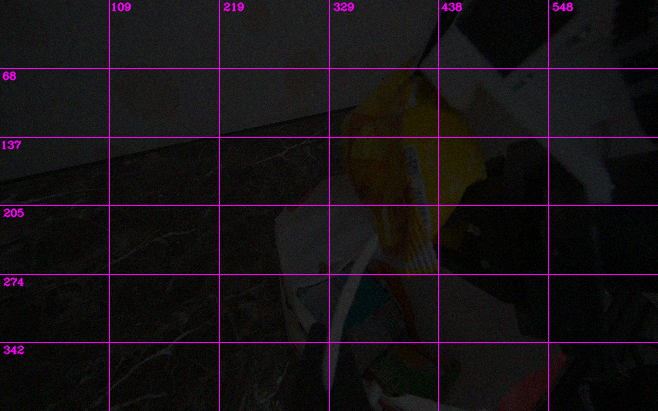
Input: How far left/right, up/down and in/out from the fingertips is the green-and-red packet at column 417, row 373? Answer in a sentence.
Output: Relative to the jaws and in their own frame, the green-and-red packet at column 417, row 373 is 4.2 inches right, 7.7 inches down and 3.7 inches forward.
